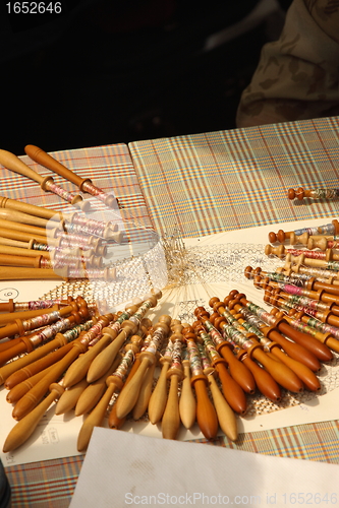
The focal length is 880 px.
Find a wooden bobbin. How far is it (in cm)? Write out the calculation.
Pixel: (203, 396)
Opposite edges: (187, 326), (211, 438)
Size in the image = sqrt((211 - 187)**2 + (438 - 326)**2) = 115 px
True size ~ 10.5 cm
Distance from the camera = focal length * true size / size in the image = 880 * 10.5 / 115 = 80.3 cm
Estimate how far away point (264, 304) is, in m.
0.96
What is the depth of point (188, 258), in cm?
100.9
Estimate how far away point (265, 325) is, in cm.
91.2
